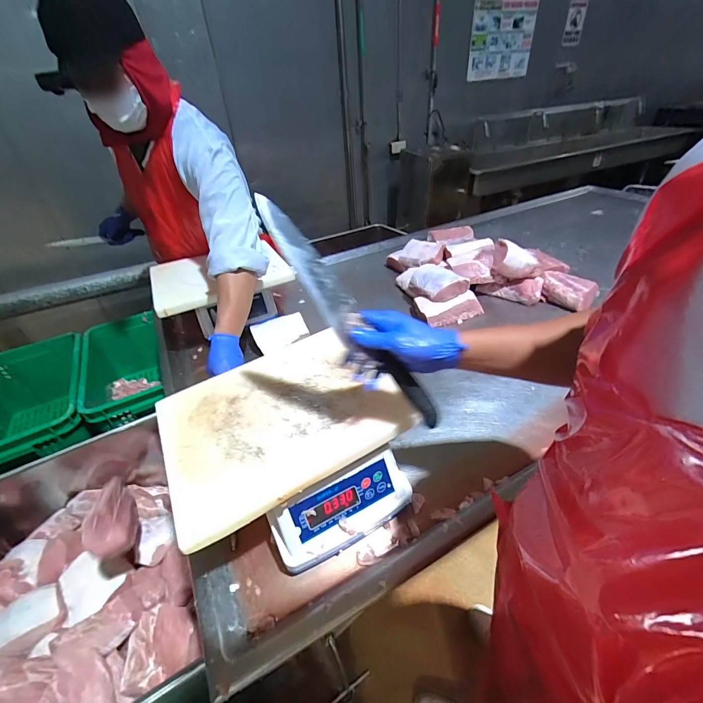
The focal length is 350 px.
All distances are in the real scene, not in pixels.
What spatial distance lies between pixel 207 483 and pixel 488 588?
118.2cm

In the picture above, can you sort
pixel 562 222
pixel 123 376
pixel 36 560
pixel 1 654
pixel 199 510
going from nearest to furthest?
pixel 199 510
pixel 1 654
pixel 36 560
pixel 123 376
pixel 562 222

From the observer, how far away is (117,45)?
80.2cm

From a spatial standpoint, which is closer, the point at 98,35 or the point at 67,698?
the point at 67,698

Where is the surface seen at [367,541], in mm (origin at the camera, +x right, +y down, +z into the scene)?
(26, 312, 574)

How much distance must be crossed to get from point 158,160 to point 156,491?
98.9 centimetres

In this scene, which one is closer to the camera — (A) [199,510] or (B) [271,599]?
(A) [199,510]

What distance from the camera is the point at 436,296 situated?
104.1 centimetres

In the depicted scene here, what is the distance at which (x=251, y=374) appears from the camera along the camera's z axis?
0.664 metres

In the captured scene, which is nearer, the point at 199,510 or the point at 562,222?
the point at 199,510

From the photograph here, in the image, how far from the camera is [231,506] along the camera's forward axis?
45.7 cm

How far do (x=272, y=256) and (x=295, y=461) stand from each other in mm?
715

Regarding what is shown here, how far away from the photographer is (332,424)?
21.33 inches

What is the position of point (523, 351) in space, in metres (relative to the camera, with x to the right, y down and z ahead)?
(0.213, 0.000, 0.433)

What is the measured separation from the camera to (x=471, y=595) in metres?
1.216

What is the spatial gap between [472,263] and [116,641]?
1.313 metres

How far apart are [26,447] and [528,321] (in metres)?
1.528

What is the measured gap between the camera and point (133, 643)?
0.708 m

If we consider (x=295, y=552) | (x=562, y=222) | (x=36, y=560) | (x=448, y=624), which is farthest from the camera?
(x=562, y=222)

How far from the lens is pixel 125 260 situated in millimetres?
2358

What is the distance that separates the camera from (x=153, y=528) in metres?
0.935

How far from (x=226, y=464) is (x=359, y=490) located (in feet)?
0.675

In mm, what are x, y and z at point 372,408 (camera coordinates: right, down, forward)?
(33, 91, 556)
